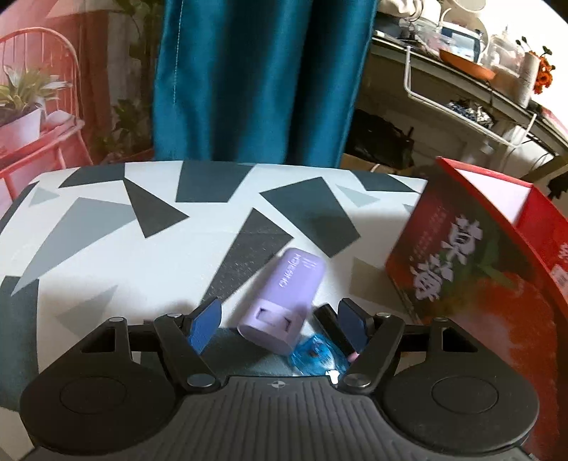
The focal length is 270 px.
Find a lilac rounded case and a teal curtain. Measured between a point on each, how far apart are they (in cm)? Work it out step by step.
Lilac rounded case: pixel (284, 301), depth ≈ 17.7 cm
Teal curtain: pixel (255, 77), depth ≈ 28.8 cm
Gap in the image plane ≈ 24.8 cm
Depth gap = 28.8 − 17.7 = 11.1 cm
Straight-line distance = √(gap in the image plane² + depth gap²) = √(24.8² + 11.1²) = 27.2 cm
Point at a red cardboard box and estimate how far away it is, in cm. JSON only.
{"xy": [472, 283], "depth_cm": 14.1}
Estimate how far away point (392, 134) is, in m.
0.81
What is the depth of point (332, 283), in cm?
22.5
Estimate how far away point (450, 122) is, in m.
0.82
